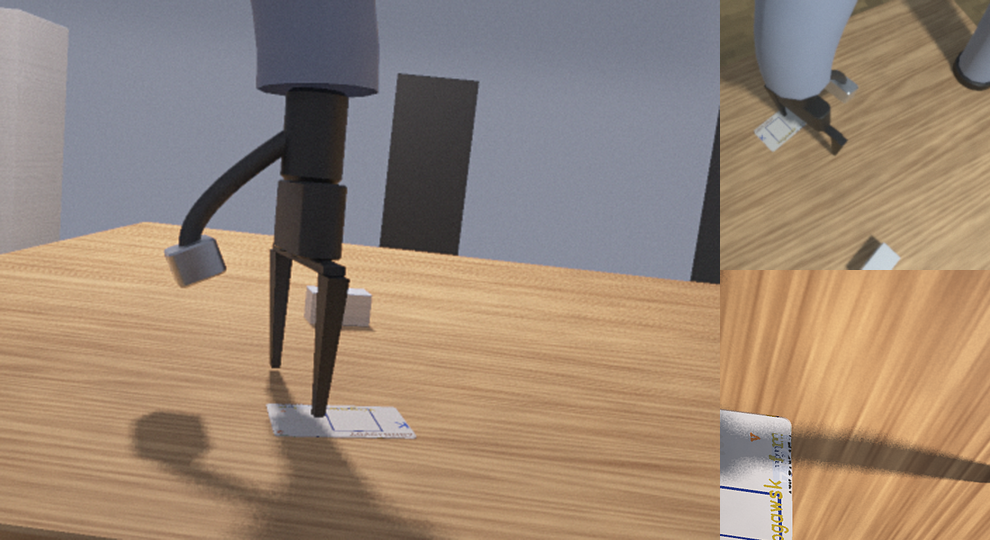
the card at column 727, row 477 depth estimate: 100 millimeters.
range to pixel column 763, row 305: 71 millimeters.
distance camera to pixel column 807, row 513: 107 millimeters.
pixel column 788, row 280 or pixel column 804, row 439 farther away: Pixel column 804, row 439.
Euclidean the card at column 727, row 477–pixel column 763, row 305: 69 millimeters.
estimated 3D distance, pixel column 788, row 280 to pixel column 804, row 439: 52 millimeters.
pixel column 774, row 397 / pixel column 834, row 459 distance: 32 millimeters.
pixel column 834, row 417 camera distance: 85 millimeters.
